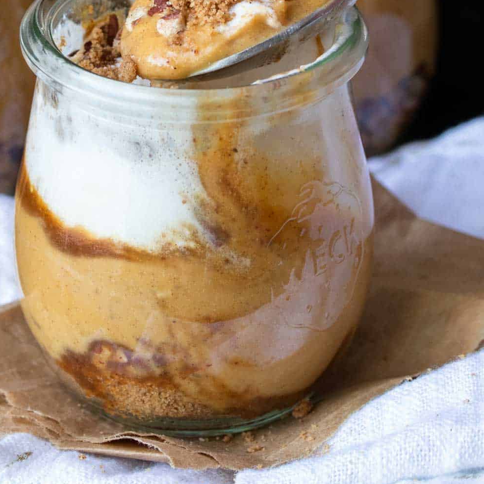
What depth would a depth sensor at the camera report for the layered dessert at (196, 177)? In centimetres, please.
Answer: 31.6 cm or so.
